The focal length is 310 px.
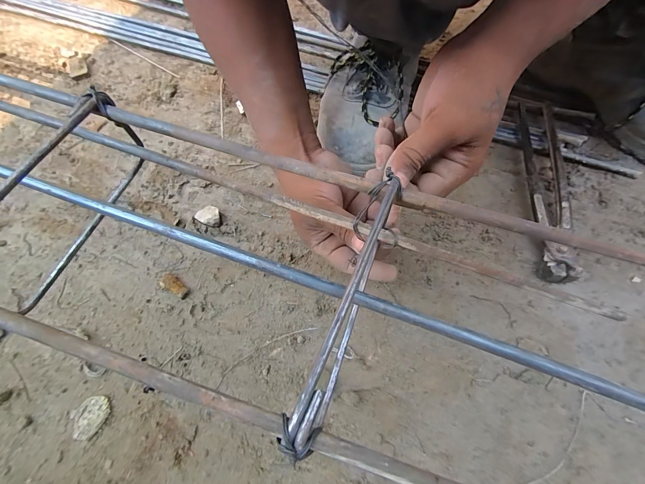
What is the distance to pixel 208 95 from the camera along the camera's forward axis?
45.7cm

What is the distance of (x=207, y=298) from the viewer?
318 millimetres

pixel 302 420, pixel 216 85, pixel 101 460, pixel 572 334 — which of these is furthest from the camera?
pixel 216 85

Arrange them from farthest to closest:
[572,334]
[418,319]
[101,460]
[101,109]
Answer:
1. [572,334]
2. [101,460]
3. [101,109]
4. [418,319]

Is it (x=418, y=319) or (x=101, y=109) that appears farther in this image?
(x=101, y=109)

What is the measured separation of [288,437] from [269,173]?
314mm

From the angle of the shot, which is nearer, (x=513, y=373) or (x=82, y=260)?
(x=513, y=373)

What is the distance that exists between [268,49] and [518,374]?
1.212 feet

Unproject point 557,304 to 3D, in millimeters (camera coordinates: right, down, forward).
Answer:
(239, 64, 313)

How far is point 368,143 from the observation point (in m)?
0.339

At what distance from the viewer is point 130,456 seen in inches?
10.23

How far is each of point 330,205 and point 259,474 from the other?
0.751 feet

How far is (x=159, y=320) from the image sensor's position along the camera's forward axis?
309 millimetres

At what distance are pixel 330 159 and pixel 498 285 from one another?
219 millimetres

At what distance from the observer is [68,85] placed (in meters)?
0.466

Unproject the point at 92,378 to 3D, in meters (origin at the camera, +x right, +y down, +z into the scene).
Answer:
(-0.213, 0.126, 0.284)

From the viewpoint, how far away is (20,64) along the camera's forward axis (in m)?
0.486

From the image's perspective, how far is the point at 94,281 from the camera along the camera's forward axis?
0.330 metres

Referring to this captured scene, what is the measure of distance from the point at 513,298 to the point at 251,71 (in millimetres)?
338

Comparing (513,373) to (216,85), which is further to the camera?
(216,85)

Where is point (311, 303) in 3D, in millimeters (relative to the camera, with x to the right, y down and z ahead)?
(-11, 63, 317)

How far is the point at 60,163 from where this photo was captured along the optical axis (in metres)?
0.402

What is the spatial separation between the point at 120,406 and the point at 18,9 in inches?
28.86
